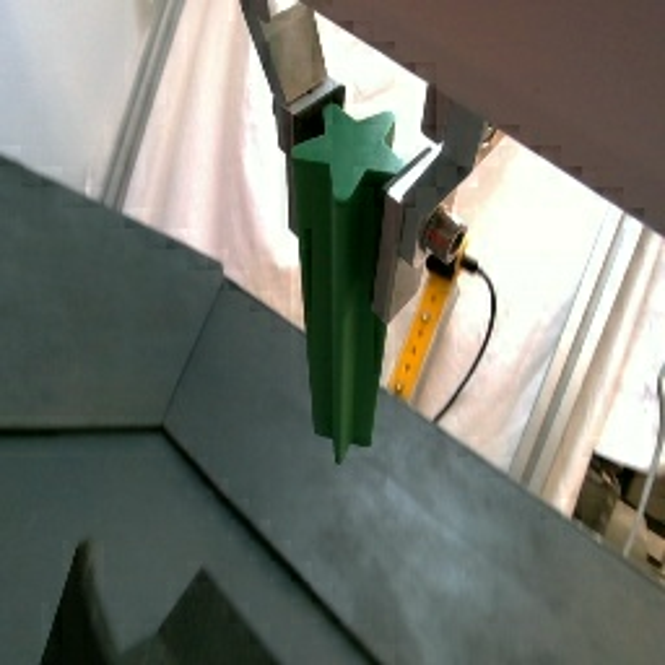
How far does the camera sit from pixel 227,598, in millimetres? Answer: 271
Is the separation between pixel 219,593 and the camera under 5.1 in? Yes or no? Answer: no
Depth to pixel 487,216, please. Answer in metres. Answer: 0.580
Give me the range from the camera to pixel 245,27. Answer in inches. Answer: 32.9
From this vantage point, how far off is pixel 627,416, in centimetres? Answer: 46.4
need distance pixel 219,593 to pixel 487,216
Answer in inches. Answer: 19.8
